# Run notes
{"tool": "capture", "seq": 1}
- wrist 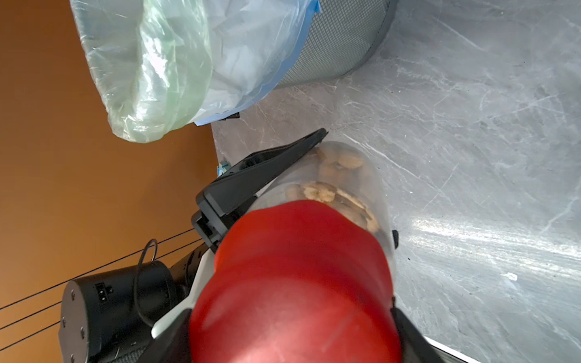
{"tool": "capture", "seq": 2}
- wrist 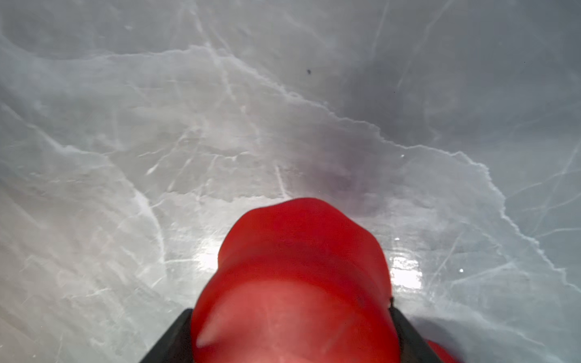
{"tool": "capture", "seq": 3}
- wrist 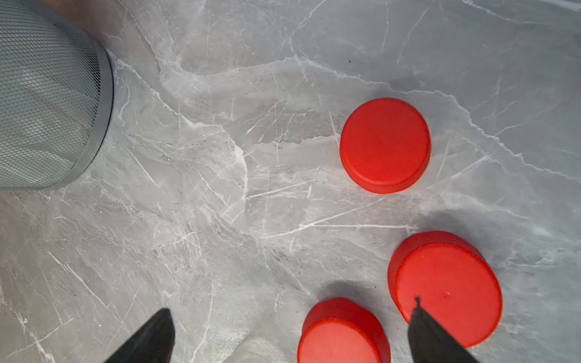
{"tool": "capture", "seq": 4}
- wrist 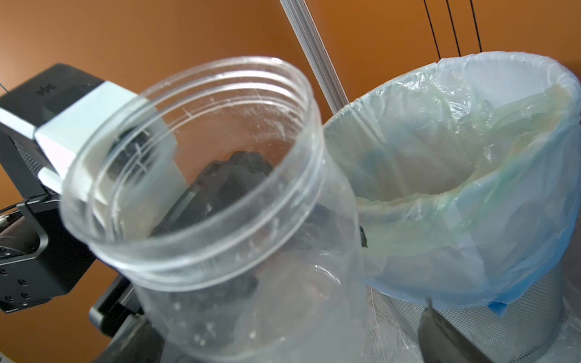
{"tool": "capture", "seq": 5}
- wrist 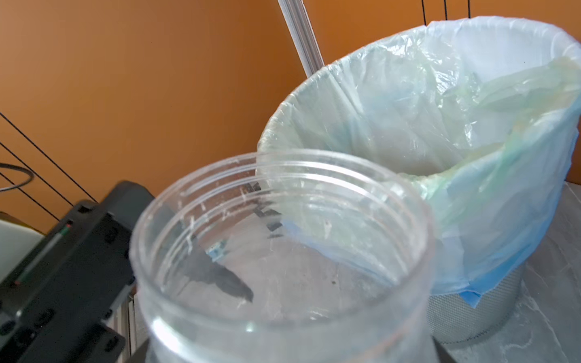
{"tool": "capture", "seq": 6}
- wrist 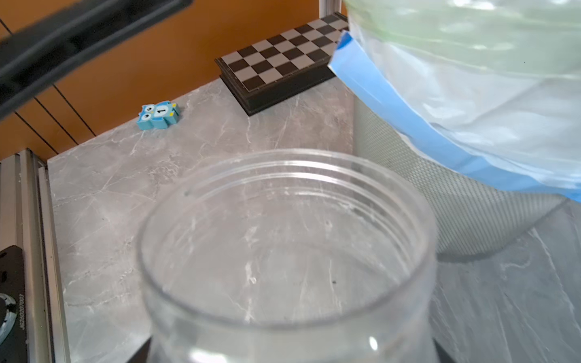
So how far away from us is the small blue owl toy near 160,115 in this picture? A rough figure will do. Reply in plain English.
The small blue owl toy near 160,115 sits about 497 mm away.
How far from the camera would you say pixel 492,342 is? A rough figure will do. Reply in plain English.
272 mm from the camera.
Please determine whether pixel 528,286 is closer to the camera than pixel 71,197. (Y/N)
Y
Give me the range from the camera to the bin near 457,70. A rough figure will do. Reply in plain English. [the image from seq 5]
Roughly 298 mm from the viewpoint.
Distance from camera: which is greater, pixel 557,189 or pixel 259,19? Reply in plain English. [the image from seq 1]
Pixel 557,189.
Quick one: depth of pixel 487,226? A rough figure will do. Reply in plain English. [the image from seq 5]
About 174 mm from the camera.
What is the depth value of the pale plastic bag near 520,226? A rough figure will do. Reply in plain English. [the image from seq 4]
Depth: 200 mm.
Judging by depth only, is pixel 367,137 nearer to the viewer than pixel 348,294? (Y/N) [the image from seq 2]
N
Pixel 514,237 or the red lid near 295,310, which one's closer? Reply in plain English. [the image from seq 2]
Closer: the red lid near 295,310
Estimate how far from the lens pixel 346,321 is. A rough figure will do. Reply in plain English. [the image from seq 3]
Maybe 207 mm.
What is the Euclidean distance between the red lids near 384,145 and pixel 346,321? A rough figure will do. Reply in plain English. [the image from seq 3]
roughly 126 mm
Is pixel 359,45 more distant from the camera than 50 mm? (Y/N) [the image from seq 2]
Y
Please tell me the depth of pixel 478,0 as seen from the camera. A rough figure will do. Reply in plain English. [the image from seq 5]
Its depth is about 374 mm.
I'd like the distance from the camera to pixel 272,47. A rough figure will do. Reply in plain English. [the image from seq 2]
130 mm or so.
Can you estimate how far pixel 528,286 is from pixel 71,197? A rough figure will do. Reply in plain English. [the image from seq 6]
It comes to 619 mm.
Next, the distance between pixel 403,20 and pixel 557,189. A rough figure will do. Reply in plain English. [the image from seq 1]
About 225 mm, straight-line.
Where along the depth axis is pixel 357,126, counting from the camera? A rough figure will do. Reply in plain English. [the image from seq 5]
395 mm, roughly.
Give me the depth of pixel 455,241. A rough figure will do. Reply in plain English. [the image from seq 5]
Pixel 455,241 sits about 184 mm away.
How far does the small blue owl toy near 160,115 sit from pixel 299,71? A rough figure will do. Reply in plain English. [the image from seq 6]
About 269 mm, straight-line.
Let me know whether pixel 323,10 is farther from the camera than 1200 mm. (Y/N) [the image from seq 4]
N
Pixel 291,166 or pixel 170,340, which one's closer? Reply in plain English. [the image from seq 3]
Pixel 170,340.
